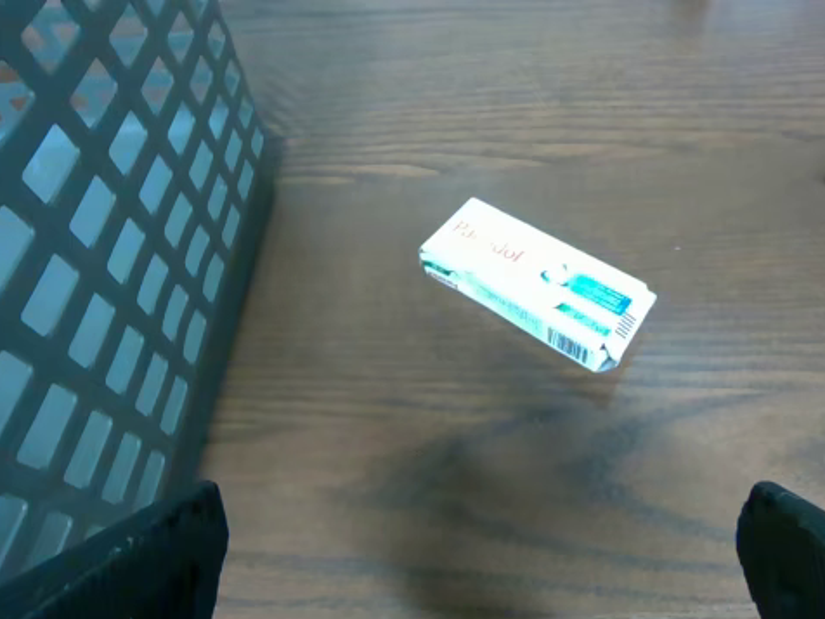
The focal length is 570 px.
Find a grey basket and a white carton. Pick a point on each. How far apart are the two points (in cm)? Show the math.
Grey basket: pixel (97, 181), depth: about 20.3 cm
White carton: pixel (571, 300), depth: about 30.1 cm
Offset in the image plane: about 19.2 cm
Depth offset = 30.1 - 20.3 = 9.8 cm
Straight-line distance = sqrt(offset in the image plane^2 + depth offset^2) = sqrt(19.2^2 + 9.8^2) = 21.6 cm
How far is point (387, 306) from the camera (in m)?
0.341
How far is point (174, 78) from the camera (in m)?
0.250
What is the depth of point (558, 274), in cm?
31.0
